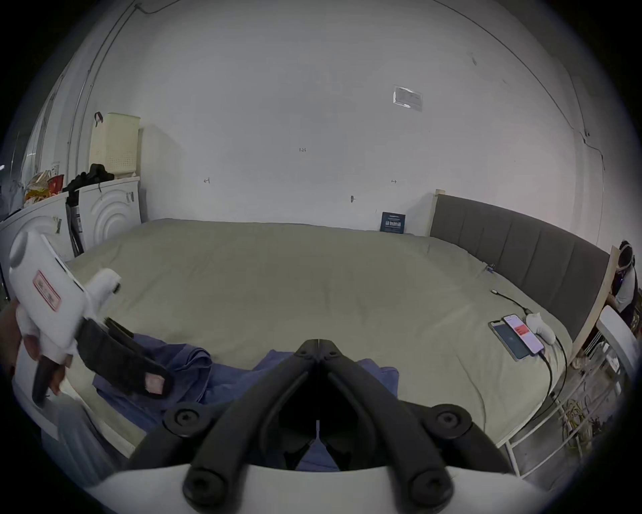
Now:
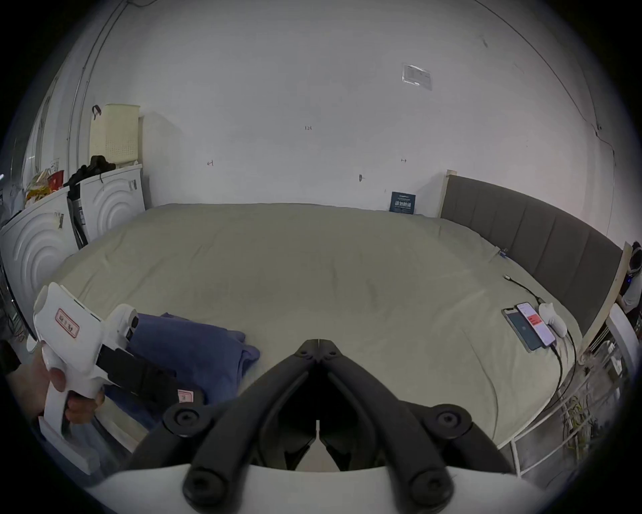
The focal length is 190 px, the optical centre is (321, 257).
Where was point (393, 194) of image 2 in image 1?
[384, 214]
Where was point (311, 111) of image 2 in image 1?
[306, 133]
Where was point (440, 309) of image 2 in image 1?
[427, 323]
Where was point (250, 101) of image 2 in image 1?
[248, 121]
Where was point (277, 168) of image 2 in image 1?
[272, 188]
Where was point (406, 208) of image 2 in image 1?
[396, 228]
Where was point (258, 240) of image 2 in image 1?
[254, 259]
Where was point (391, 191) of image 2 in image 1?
[382, 211]
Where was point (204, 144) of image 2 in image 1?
[201, 161]
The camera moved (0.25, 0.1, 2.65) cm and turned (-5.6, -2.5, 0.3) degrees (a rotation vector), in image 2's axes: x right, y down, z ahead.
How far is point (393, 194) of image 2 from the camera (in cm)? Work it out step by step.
Match in image 1: (384, 214)
Lens distortion: too large to triangulate
Estimated depth ≈ 112.9 cm
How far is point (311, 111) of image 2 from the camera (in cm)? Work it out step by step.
Match in image 1: (306, 133)
Lens distortion: too large to triangulate
Estimated depth ≈ 89.7 cm
